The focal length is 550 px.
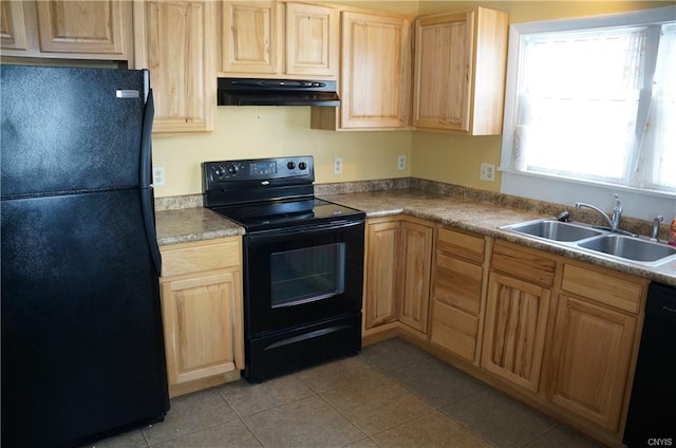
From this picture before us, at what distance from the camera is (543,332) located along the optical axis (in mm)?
2709

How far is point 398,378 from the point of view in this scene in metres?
3.15

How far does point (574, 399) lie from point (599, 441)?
0.21 m

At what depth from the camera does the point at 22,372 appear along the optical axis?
7.38 ft

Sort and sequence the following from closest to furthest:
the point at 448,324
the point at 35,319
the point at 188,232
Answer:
the point at 35,319, the point at 188,232, the point at 448,324

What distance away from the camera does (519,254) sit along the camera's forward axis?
2.77 meters

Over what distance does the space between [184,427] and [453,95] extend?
239 centimetres

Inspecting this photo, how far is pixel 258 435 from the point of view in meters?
2.60

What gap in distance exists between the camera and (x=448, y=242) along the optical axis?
3160 mm

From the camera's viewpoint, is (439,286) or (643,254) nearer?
(643,254)

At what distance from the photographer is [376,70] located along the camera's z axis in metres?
3.52

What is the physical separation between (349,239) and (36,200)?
1.65 metres

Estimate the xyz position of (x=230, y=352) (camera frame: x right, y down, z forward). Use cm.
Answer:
(-57, 69, 296)

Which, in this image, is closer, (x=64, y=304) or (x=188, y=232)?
(x=64, y=304)

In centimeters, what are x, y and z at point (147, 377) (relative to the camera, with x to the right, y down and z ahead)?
(-89, 72, 258)

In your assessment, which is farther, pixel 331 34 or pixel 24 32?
pixel 331 34

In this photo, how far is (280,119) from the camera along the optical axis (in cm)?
354

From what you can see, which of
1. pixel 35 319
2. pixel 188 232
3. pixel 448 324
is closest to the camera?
pixel 35 319

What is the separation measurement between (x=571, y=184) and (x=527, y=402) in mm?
1234

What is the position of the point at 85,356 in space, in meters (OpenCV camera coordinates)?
(-1.09, 0.57, 2.38)

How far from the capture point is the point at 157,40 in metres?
2.73

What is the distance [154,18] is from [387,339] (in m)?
2.35

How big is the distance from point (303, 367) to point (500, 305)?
3.82ft
